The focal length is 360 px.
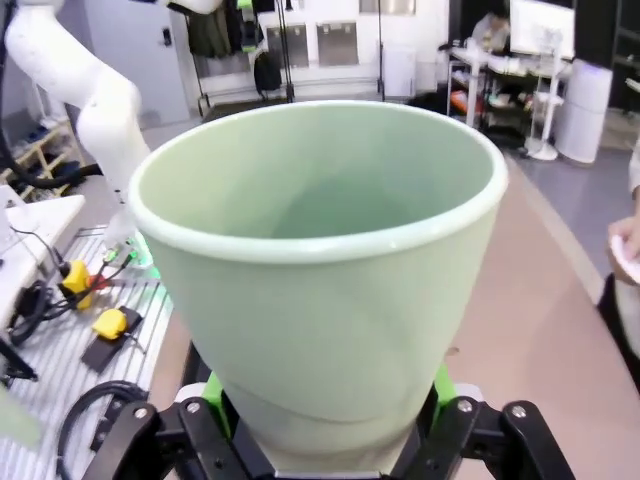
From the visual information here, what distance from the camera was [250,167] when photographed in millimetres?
107

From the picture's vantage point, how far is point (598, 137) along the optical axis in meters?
2.23

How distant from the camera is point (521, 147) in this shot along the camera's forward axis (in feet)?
8.32

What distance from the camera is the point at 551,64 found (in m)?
2.35

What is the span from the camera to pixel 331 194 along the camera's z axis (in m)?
0.12

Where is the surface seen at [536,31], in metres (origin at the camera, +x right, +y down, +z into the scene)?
(1.570, -1.622, 1.951)

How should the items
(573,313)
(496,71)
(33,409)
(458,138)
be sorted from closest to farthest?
(458,138) → (573,313) → (33,409) → (496,71)

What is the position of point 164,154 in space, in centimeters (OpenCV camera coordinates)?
(-3.9, -2.5, 8.3)

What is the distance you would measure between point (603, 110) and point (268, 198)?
10.242 ft

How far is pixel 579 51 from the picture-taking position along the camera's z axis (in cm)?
315.9

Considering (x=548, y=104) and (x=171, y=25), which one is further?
(x=171, y=25)

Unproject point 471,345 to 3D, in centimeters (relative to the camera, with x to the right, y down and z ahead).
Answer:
(17.6, 10.8, 39.2)

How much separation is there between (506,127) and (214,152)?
3204 mm

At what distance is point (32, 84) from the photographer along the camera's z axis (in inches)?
89.28

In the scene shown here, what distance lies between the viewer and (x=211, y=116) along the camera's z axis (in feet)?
11.94

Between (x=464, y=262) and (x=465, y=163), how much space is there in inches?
1.19

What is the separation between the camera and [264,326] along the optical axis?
0.06 meters

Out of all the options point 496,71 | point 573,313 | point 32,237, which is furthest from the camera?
point 496,71

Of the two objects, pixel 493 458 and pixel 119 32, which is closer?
pixel 493 458

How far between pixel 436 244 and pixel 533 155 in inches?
119.36

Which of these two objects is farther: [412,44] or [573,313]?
[412,44]

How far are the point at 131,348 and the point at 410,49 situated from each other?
12.752 ft

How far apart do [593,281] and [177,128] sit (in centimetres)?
386.3
